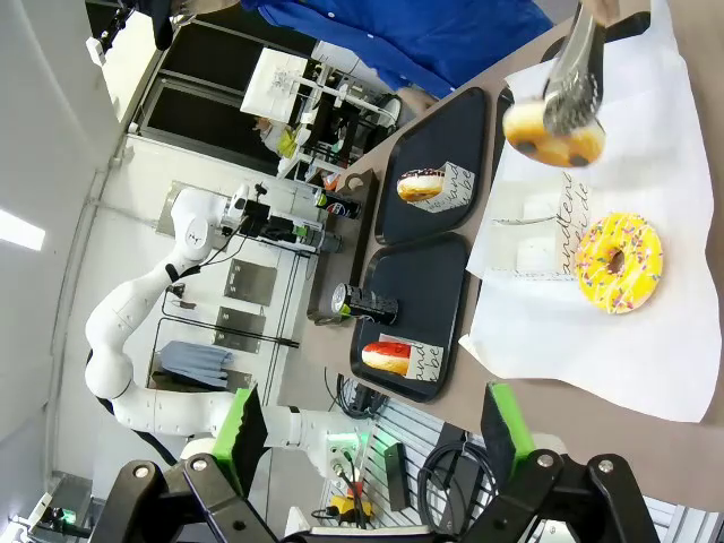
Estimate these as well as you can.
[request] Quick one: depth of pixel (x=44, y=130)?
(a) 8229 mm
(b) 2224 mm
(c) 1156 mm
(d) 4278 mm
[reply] b
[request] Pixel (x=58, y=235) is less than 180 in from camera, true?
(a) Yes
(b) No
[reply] a
